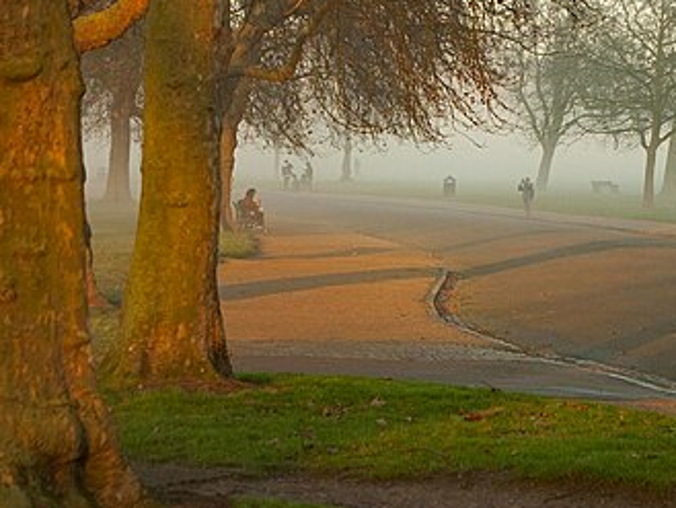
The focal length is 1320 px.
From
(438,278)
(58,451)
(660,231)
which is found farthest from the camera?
(660,231)

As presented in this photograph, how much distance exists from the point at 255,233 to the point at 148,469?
31571mm

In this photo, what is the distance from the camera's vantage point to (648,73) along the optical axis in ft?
184

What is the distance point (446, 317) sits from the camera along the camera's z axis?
2030 centimetres

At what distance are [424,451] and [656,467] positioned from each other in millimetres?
1761

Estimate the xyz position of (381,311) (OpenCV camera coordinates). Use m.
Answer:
(0.68, 0.89, 20.51)

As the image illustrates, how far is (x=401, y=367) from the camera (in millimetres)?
14961

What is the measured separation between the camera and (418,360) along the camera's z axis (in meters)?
15.5

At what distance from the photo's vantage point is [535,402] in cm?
1186

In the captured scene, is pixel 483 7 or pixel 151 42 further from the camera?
pixel 483 7

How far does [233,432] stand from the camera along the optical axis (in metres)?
10.3

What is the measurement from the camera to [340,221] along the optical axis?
1984 inches

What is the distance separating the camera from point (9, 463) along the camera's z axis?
7.09 metres

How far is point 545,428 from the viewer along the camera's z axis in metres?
10.6

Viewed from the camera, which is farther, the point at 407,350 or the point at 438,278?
the point at 438,278

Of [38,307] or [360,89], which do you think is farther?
[360,89]

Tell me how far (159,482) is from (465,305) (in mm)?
13793

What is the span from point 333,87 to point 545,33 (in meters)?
8.63

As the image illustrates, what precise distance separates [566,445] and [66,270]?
4.23 meters

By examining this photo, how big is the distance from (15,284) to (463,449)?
3.96 meters

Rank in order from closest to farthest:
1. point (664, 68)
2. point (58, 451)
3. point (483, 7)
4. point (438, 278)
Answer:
point (58, 451)
point (483, 7)
point (438, 278)
point (664, 68)

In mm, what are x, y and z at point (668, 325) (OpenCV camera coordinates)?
(4823, 1052, 18922)

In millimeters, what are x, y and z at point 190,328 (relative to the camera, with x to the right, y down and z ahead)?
(-1314, 666, 12119)
